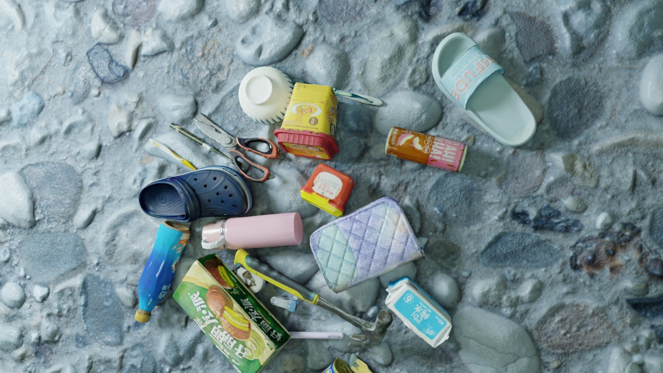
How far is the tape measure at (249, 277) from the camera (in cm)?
97.9
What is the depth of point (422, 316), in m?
0.850
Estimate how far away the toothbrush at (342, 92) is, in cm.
95.6
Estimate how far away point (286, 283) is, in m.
0.901
